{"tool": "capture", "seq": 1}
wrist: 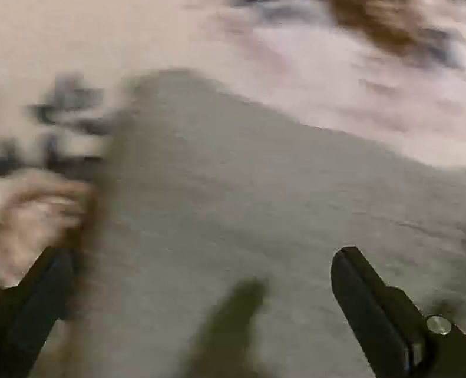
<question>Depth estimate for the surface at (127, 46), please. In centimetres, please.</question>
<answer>~24.2 cm</answer>
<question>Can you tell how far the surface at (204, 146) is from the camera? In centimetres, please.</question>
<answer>~24.5 cm</answer>
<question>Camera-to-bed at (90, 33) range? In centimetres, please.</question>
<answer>~23.6 cm</answer>
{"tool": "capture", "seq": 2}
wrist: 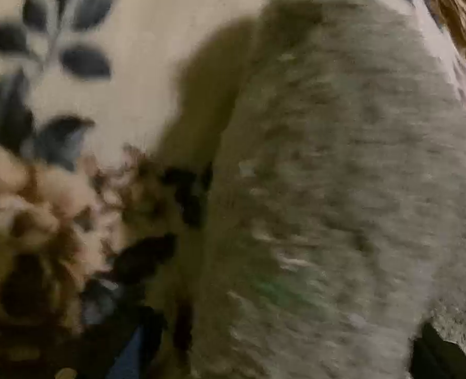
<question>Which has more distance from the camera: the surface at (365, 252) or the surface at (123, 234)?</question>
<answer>The surface at (123, 234)</answer>
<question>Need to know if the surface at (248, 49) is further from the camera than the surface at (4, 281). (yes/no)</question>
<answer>Yes</answer>
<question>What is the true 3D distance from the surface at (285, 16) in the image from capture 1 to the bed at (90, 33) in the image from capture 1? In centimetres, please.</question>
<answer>~16.0 cm</answer>
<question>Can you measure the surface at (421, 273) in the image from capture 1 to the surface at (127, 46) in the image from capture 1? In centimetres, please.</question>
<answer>~28.4 cm</answer>
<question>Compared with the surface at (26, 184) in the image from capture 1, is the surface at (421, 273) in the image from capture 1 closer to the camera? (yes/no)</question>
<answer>No</answer>
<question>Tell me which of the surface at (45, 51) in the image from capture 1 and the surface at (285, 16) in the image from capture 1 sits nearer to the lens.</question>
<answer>The surface at (45, 51) in the image from capture 1</answer>
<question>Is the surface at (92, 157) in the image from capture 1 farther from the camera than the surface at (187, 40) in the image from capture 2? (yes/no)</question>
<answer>Yes</answer>
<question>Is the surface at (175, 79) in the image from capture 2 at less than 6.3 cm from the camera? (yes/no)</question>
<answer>No</answer>
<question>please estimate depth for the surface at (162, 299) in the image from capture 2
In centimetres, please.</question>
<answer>~12.5 cm</answer>
